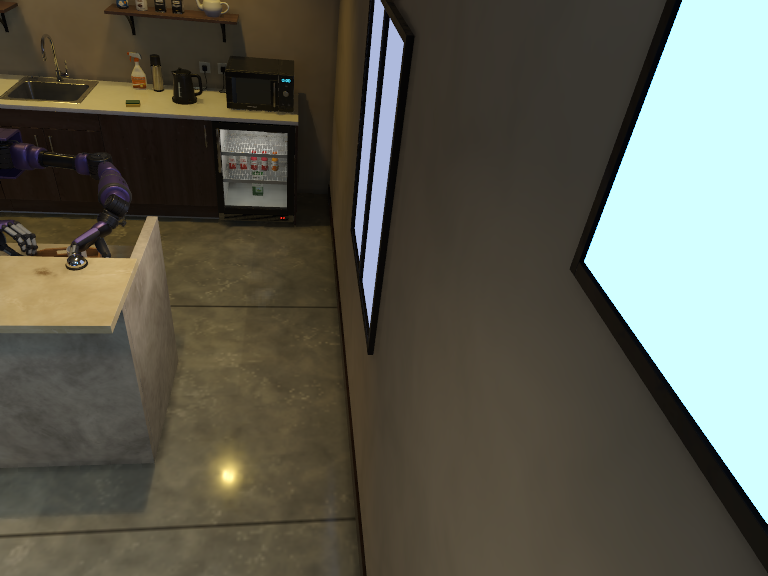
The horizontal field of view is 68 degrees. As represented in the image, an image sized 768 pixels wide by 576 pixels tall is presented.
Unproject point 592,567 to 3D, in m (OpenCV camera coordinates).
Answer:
(0.227, 0.304, 0.626)

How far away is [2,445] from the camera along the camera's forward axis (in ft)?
8.70

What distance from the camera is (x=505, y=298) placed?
892 millimetres

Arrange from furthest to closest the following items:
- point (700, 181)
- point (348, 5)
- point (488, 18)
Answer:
point (348, 5)
point (488, 18)
point (700, 181)

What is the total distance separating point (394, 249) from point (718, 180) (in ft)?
4.75

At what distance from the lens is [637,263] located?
0.54 m

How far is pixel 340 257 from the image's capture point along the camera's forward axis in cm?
396.9

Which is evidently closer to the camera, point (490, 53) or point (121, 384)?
point (490, 53)

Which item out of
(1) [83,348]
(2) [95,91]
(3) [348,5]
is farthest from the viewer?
(2) [95,91]

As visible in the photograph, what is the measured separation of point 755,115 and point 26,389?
279.0 cm

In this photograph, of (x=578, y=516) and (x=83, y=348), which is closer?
(x=578, y=516)

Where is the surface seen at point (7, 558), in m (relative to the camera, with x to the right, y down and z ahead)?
(-1.582, 1.136, 2.413)

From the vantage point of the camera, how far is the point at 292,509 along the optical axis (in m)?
2.73

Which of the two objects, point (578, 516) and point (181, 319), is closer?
point (578, 516)

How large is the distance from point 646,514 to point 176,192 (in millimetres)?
4505

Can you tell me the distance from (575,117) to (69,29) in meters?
4.73

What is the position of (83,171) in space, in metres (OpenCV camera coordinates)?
(-1.533, -0.594, 2.930)

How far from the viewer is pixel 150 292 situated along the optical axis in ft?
8.94

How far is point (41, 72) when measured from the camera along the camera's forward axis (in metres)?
4.42

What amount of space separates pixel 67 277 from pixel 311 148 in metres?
3.03

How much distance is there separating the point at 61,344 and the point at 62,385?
242 mm

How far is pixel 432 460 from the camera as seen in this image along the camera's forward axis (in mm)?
1333

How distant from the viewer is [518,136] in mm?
849
